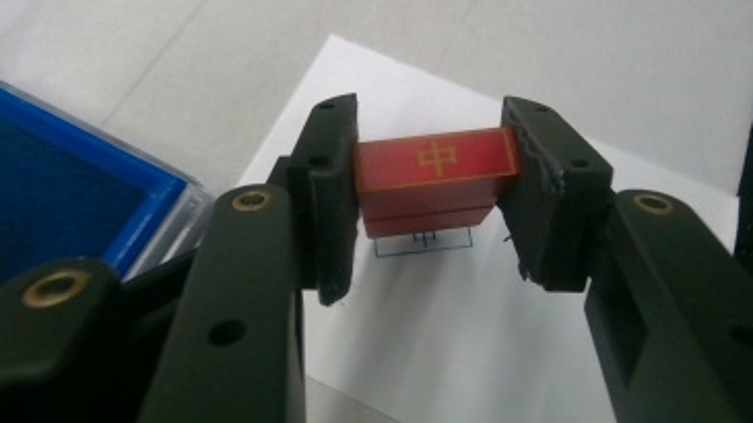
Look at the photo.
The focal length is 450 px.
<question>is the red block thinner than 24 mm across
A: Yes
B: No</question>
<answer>B</answer>
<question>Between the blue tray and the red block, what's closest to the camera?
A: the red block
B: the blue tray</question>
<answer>A</answer>
